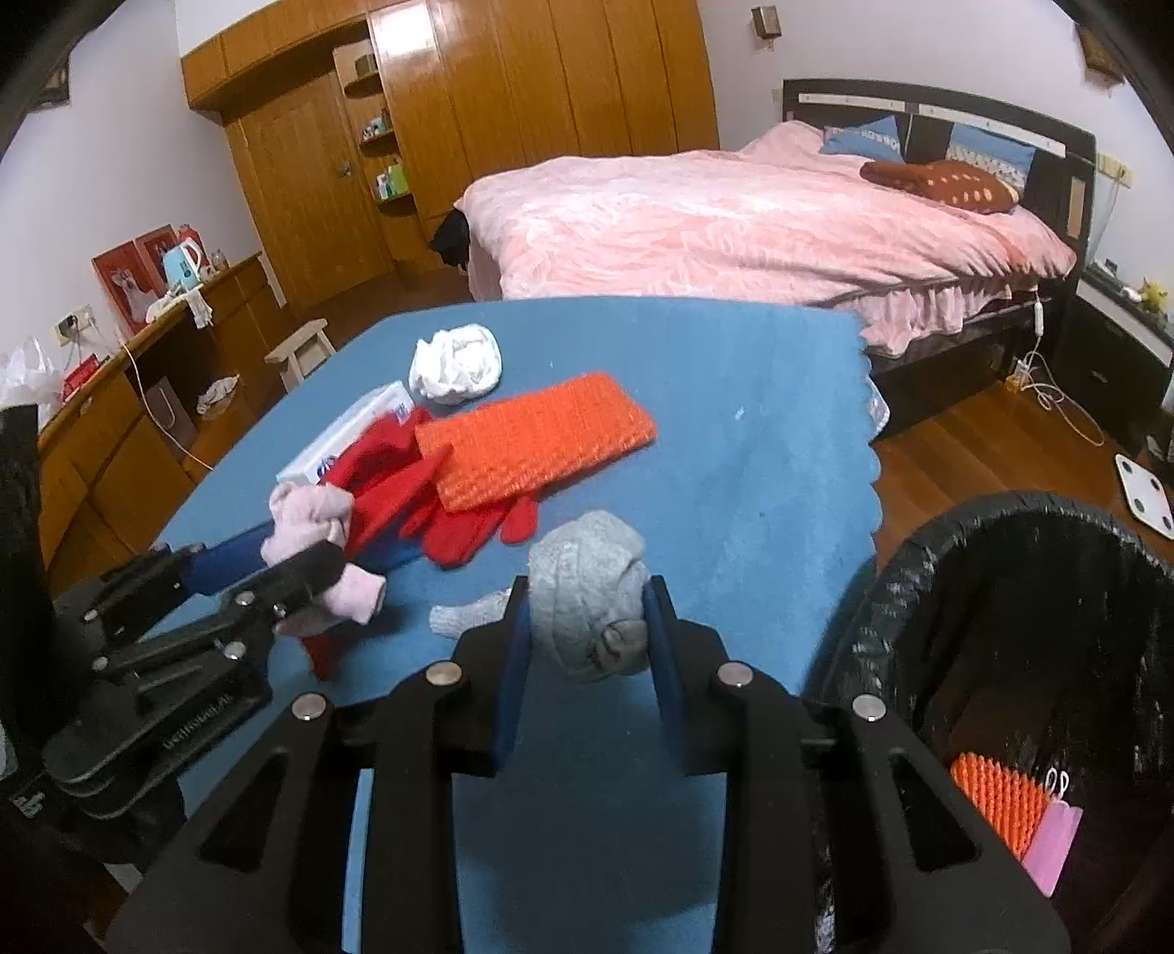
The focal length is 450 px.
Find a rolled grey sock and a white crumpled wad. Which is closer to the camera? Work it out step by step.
Rolled grey sock: at (587, 588), depth ≈ 11.0 cm
White crumpled wad: at (458, 362), depth ≈ 31.8 cm
Comparison: 11.0 < 31.8
Closer: rolled grey sock
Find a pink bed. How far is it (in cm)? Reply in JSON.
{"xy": [734, 219], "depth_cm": 60.5}
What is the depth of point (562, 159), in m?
1.58
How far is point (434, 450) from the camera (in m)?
0.23
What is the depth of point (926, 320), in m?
0.72
